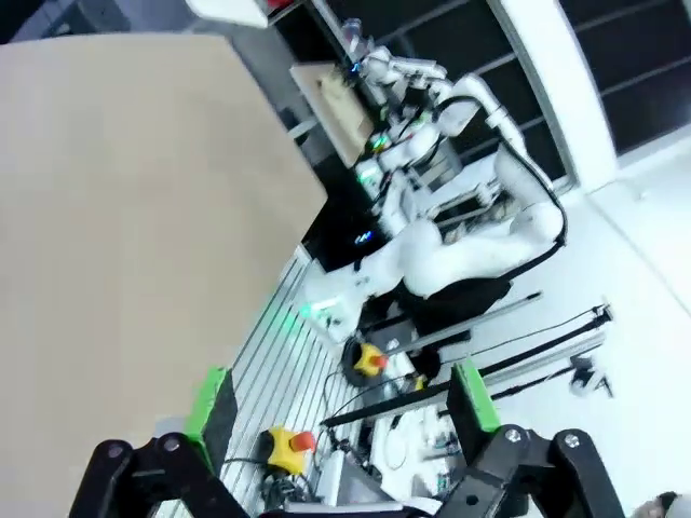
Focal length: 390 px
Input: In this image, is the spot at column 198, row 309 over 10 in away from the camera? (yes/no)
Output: yes
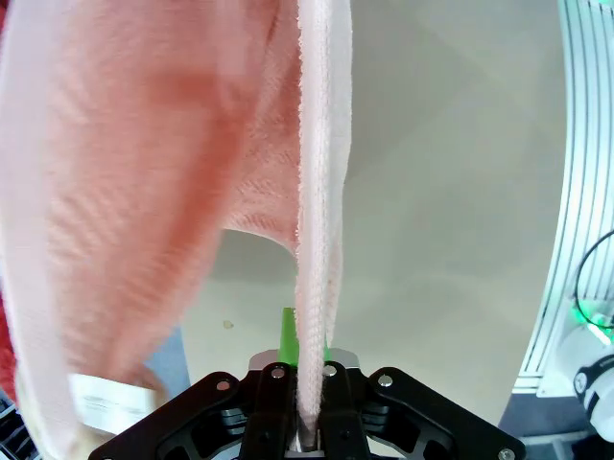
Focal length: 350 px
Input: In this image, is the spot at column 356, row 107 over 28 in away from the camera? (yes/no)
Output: no
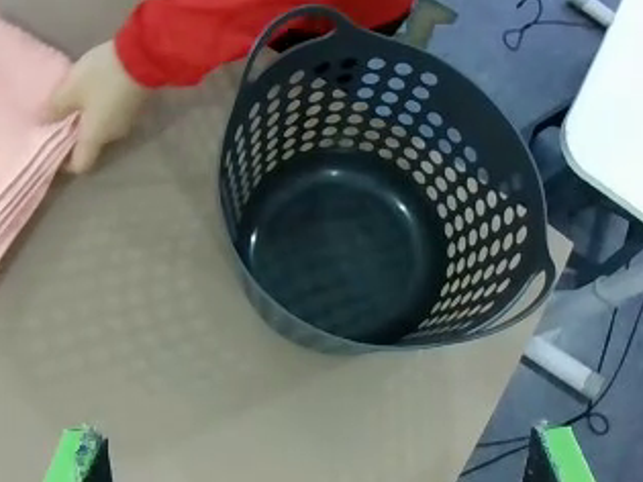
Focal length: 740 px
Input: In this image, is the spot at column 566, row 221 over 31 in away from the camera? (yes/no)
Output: yes
